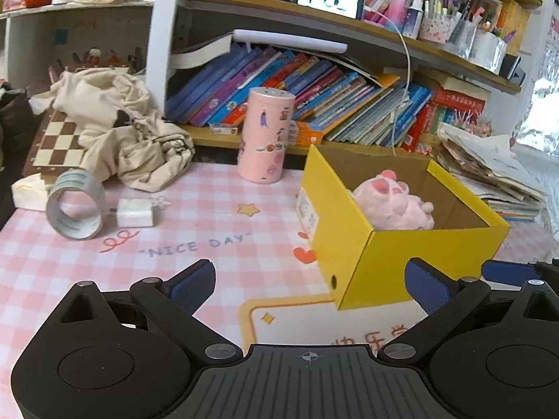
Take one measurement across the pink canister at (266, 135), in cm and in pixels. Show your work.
Real span: about 8.4 cm
Opposite edges: (241, 132), (288, 139)
Apparent span = sqrt((288 - 241)^2 + (139 - 132)^2) = 48 px
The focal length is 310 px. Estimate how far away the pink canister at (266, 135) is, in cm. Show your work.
Distance from the camera = focal length * real span / apparent span = 310 * 8.4 / 48 = 54.2 cm
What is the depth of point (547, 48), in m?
1.005
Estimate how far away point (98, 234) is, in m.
0.332
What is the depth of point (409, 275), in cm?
13.2
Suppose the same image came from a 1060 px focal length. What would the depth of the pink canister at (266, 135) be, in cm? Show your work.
Distance from the camera = focal length * real span / apparent span = 1060 * 8.4 / 48 = 185.5 cm
